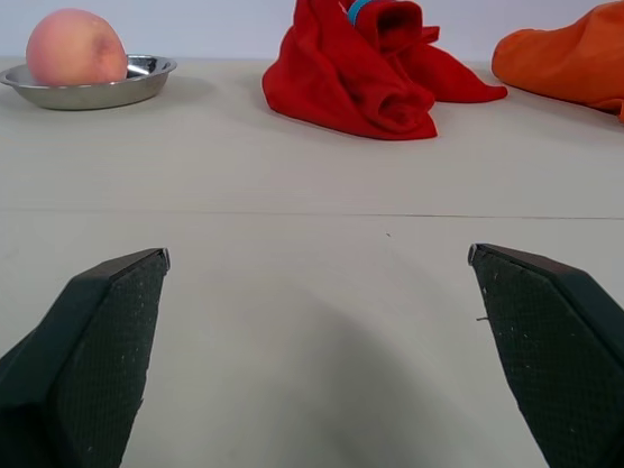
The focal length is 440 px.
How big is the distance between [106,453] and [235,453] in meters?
0.044

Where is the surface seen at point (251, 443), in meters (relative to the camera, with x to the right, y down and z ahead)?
(-0.015, 0.052, 0.108)

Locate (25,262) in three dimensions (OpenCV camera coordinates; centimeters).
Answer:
(-12.0, 1.2, 18.0)

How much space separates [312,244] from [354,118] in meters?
0.159

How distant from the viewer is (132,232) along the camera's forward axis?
0.204 meters

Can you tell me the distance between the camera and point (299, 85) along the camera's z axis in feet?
1.150

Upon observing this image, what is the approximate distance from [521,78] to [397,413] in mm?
457

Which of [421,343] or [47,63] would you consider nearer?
[421,343]

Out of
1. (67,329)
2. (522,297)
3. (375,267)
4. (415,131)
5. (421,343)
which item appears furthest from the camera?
(415,131)

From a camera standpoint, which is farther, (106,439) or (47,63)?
(47,63)

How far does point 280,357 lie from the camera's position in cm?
13.4

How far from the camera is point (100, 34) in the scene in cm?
35.6

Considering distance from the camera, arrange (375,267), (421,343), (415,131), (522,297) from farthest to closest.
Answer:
(415,131), (375,267), (421,343), (522,297)

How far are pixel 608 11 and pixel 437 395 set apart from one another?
1.416 ft

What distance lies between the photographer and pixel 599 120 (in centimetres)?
38.8

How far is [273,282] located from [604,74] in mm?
381

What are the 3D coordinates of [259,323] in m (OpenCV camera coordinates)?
(-0.017, 0.030, 0.146)

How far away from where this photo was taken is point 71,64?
340 millimetres

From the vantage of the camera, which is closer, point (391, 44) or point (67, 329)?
point (67, 329)

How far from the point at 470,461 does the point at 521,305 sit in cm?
4.3

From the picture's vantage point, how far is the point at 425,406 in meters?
0.116

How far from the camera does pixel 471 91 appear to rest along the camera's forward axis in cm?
42.6

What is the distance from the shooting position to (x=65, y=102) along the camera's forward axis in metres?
0.350
